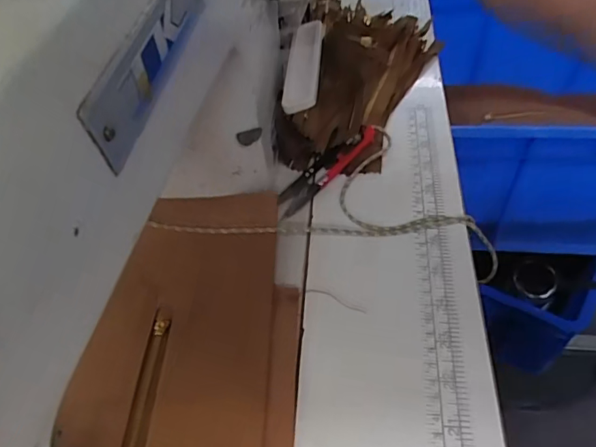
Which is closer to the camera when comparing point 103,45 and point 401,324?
point 103,45

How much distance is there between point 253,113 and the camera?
32.5 cm

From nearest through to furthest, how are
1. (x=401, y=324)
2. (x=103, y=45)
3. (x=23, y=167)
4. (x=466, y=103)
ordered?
1. (x=23, y=167)
2. (x=103, y=45)
3. (x=401, y=324)
4. (x=466, y=103)

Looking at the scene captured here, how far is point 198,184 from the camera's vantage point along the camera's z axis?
0.352 m

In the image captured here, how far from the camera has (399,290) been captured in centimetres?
33.1

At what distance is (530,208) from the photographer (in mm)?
608

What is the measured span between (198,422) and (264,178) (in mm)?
174

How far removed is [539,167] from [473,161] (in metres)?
0.070

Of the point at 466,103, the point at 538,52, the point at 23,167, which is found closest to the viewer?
the point at 23,167

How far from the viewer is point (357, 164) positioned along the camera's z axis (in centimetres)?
40.1

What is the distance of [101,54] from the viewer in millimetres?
155

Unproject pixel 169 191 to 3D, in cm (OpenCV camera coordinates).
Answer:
(-8.8, -2.2, 35.8)

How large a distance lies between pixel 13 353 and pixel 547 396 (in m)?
1.114

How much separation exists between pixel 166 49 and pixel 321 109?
0.260m

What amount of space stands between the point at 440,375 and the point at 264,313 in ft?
0.366

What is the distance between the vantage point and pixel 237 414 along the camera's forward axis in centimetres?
28.0

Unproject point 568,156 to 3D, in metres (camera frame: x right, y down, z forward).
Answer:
(0.284, -0.070, 0.534)

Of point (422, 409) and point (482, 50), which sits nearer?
point (422, 409)

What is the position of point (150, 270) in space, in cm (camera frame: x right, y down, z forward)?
(-9.8, 3.1, 34.3)

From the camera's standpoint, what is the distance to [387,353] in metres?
0.303

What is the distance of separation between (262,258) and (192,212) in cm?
6.2

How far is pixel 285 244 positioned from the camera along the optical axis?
1.168 ft

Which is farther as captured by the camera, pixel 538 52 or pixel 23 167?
pixel 538 52
